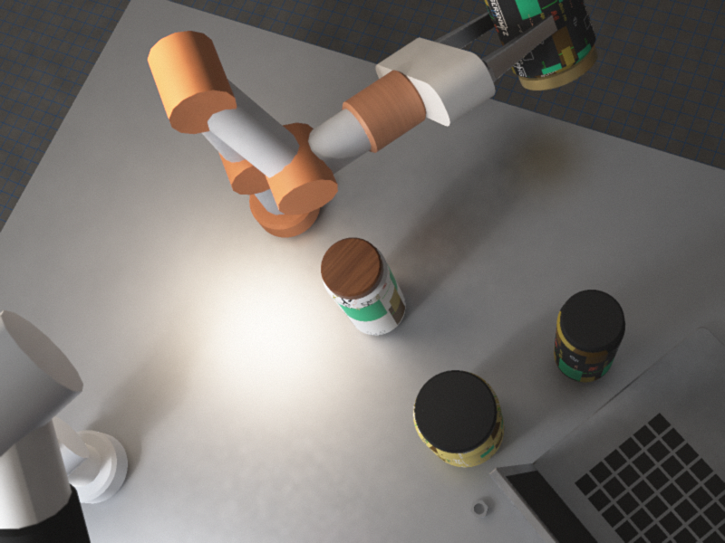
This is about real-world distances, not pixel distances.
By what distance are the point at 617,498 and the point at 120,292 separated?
1.977ft

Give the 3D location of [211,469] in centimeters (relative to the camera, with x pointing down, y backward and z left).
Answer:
(21.6, -94.8, 16.5)

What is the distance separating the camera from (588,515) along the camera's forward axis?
0.852 m

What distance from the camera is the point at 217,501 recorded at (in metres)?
0.936

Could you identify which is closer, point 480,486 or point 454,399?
point 454,399

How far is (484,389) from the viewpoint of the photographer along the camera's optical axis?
799mm

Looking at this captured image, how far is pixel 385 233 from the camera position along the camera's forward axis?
99.4cm

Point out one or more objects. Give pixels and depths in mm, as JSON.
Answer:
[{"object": "jar", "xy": [588, 335], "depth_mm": 767}]

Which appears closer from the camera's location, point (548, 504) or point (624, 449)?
point (548, 504)

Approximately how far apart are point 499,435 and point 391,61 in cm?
38.4

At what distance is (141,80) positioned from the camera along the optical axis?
112.2 cm

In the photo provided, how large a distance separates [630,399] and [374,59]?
4.306ft

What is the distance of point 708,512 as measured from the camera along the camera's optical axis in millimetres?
832

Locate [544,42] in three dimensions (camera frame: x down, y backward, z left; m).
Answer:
(-0.219, -0.831, -0.174)

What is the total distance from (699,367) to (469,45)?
1260mm

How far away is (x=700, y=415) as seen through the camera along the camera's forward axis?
861mm

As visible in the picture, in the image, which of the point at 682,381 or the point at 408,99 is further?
the point at 682,381

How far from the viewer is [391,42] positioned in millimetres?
2013
